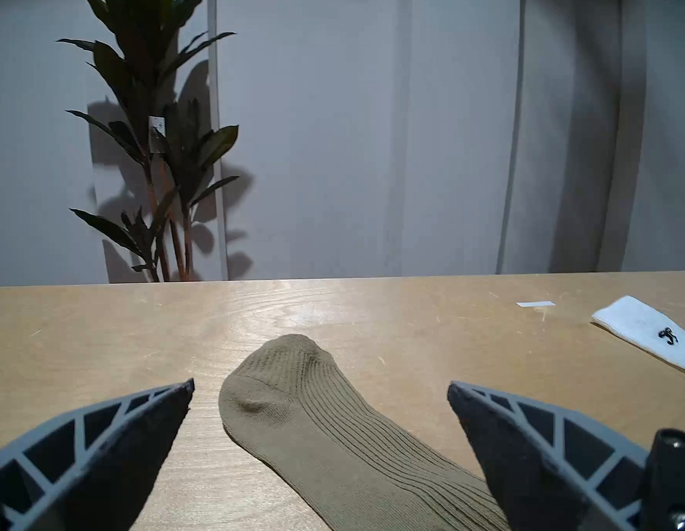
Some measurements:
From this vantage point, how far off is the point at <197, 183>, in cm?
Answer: From the lens, the point at <197, 183> is about 142.7 cm away.
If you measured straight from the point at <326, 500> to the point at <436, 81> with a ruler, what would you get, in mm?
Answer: The point at <436, 81> lies at a distance from the point at <326, 500> of about 1698 mm.
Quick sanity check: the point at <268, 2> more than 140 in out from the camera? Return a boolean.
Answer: false
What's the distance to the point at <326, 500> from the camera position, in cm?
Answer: Relative to the camera, the point at <326, 500> sits at a depth of 16.5 cm.
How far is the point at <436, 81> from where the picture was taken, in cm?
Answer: Looking through the camera, the point at <436, 81> is about 155.9 cm away.
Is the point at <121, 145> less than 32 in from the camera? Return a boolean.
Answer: false
